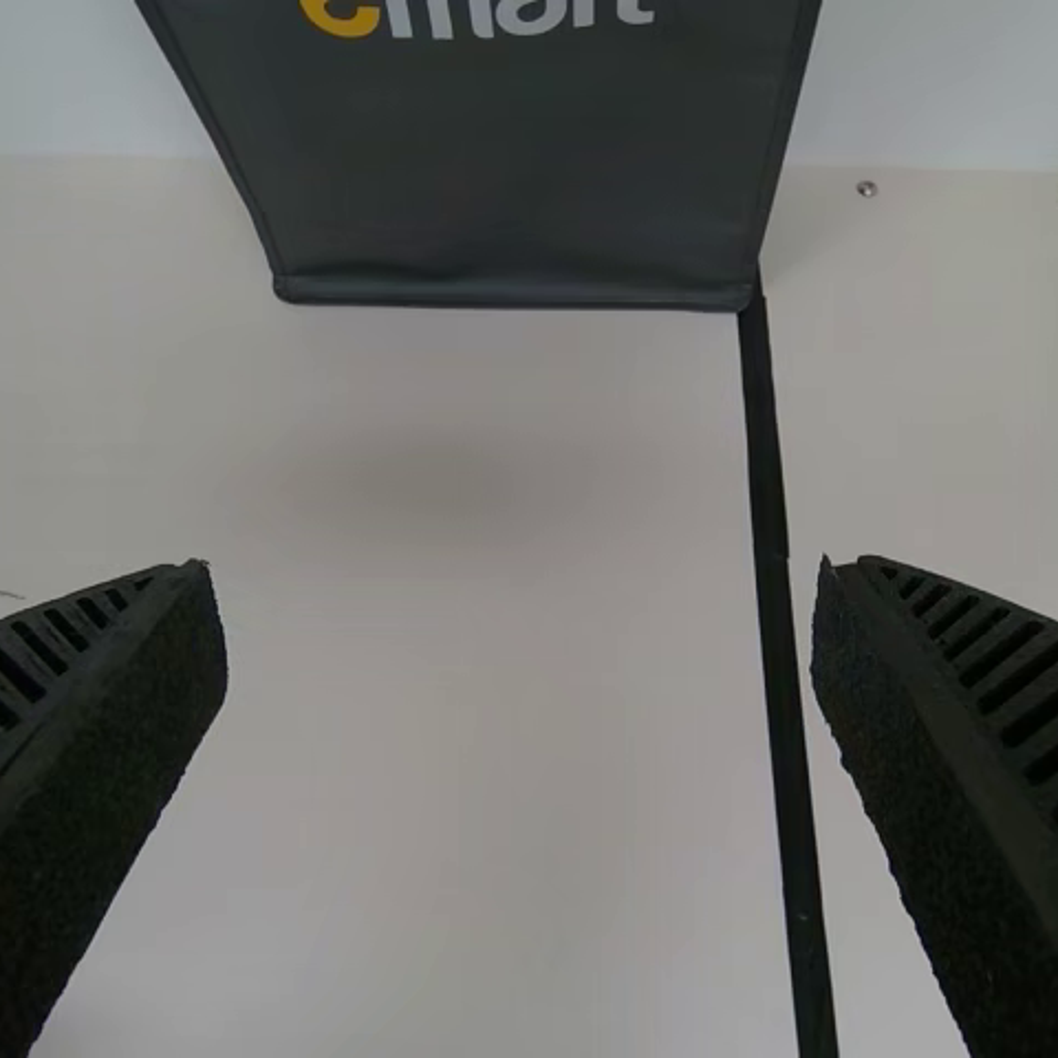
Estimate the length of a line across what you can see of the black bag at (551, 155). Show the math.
Physical size ~ 28.5 cm
Edge pixels: (223, 155), (781, 155)
Apparent size = 781 - 223 = 558 px
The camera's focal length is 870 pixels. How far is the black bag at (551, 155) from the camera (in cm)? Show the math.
Depth = focal length * physical size / apparent size = 870 * 28.5 / 558 = 44.4 cm
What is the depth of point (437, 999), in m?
0.38
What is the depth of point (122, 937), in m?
0.39
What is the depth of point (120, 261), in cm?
54.8
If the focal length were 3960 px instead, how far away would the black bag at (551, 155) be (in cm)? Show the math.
Depth = focal length * physical size / apparent size = 3960 * 28.5 / 558 = 202.3 cm
